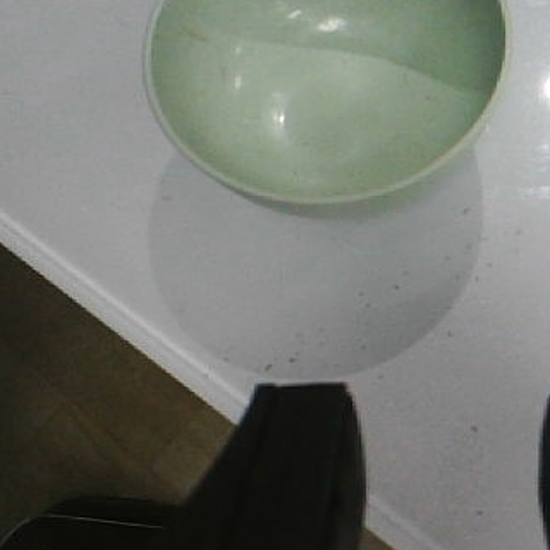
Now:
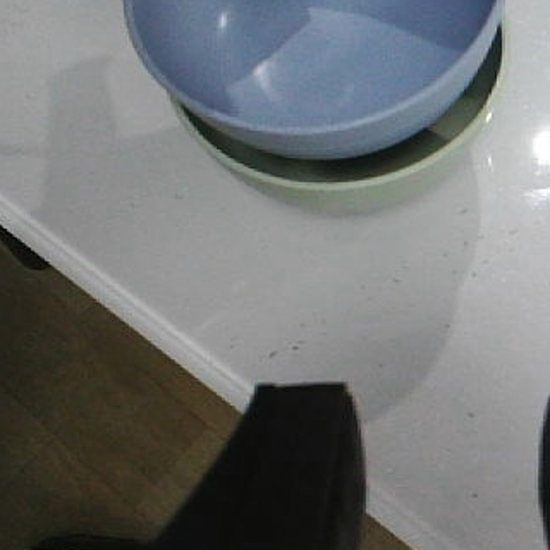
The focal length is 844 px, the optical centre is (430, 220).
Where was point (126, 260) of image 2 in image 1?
[116, 267]
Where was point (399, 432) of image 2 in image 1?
[400, 447]
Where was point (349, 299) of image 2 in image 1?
[347, 307]
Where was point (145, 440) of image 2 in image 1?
[157, 403]
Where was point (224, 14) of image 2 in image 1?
moved
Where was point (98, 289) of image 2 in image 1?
[88, 299]
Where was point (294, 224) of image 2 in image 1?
[289, 226]
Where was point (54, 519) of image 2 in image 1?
[70, 481]
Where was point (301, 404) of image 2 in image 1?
on the gripper
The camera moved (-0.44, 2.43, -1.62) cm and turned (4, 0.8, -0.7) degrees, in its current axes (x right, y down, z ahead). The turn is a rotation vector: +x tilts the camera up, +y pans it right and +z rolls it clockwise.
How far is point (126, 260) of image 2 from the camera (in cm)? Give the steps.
Same point in image 1: (116, 267)
Lens distortion: small
With the camera's turn undone = (116, 267) rotated by (-4, -0.8, 0.7) degrees = (100, 323)
Shift in y = 323 − 260 = 63 px
Pixels from centre = 323 − 220 = 103 px
Depth = (focal length × move down − pixels from centre × move ahead) / shift = (844 × 2.43 − 103 × (-1.62)) / 63 = (2050.92 − (-166.86)) / 63 = 2217.78 / 63 = 35.2 cm
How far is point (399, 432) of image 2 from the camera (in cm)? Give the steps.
Same point in image 1: (400, 447)
Lens distortion: small
With the camera's turn undone = (400, 447) rotated by (-4, -0.8, 0.7) degrees = (384, 511)
Shift in y = 511 − 432 = 79 px
Pixels from centre = 511 − 220 = 291 px
Depth = (focal length × move down − pixels from centre × move ahead) / shift = (844 × 2.43 − 291 × (-1.62)) / 79 = (2050.92 − (-471.42)) / 79 = 2522.34 / 79 = 31.9 cm
